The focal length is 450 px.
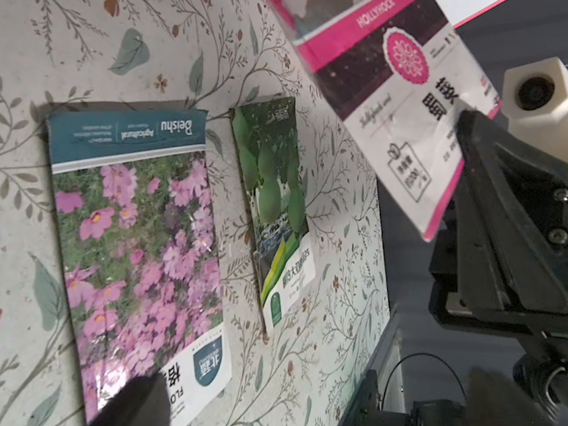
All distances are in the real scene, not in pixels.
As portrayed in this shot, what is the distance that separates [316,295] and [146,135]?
285mm

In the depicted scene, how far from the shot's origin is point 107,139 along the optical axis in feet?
0.728

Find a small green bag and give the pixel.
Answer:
(274,213)

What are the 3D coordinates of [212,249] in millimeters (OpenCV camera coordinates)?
(-45, 20, 295)

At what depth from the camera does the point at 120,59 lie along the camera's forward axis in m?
0.234

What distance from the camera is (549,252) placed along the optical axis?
17.6 centimetres

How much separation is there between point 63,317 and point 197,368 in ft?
0.320

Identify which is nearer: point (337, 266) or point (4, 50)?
point (4, 50)

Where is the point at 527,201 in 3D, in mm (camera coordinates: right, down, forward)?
(110, -5, 196)

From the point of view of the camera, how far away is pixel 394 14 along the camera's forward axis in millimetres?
167

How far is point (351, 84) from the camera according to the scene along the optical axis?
0.462 feet

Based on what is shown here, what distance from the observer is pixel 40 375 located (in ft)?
0.657

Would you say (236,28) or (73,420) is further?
(236,28)

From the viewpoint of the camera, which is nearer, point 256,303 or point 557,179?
point 557,179

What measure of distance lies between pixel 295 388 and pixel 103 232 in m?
0.267

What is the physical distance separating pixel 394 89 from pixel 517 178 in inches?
3.21

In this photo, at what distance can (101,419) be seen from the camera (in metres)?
0.087

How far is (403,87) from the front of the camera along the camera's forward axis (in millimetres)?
156
